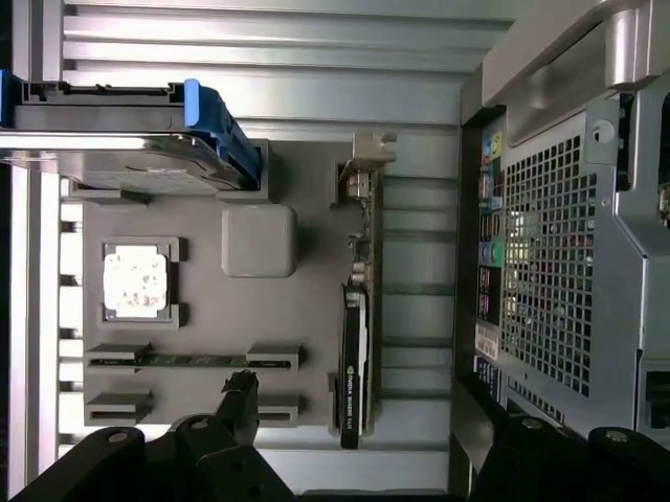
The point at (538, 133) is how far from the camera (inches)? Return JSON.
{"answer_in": 8.4}
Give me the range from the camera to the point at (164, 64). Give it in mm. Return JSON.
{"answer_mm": 304}
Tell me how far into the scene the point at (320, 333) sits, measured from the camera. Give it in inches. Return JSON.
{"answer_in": 12.0}
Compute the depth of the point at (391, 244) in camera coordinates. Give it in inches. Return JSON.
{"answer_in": 12.1}
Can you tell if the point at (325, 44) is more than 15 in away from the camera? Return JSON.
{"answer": false}
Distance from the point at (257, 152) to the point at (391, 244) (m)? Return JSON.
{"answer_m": 0.118}
